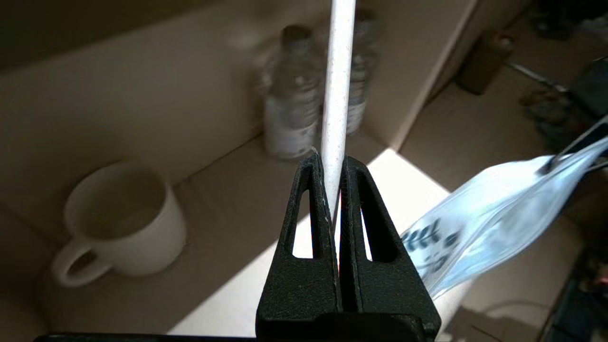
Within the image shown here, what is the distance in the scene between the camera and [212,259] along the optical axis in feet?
1.211

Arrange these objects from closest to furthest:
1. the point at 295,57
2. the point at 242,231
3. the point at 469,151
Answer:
the point at 295,57, the point at 242,231, the point at 469,151

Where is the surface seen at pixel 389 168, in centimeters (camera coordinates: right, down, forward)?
(12.6, -1.1, 45.8)

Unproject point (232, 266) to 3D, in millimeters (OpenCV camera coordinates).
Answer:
(-86, 108, 366)

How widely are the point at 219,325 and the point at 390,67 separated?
351 mm

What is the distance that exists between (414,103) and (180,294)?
352mm

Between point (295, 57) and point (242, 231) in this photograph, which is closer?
point (295, 57)

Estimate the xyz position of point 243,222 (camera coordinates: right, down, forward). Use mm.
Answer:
(-79, 60, 401)

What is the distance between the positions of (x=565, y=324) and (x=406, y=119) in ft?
1.232

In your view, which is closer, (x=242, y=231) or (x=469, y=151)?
(x=242, y=231)

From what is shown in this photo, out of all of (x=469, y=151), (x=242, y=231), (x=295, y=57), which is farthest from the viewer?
(x=469, y=151)

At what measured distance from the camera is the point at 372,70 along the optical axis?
1.240 ft

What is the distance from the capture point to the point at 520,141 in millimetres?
1479

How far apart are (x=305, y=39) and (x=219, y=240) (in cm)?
25.3

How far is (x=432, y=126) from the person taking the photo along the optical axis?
1.463m

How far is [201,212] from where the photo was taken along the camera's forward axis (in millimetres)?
405

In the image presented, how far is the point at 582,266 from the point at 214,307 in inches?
22.51

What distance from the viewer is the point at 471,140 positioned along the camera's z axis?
1457 millimetres

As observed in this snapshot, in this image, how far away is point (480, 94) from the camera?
5.339 ft

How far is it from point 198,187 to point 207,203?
0.097ft

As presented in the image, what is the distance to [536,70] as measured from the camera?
5.543 ft

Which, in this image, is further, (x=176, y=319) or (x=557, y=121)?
(x=557, y=121)

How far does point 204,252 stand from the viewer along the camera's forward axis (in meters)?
0.373
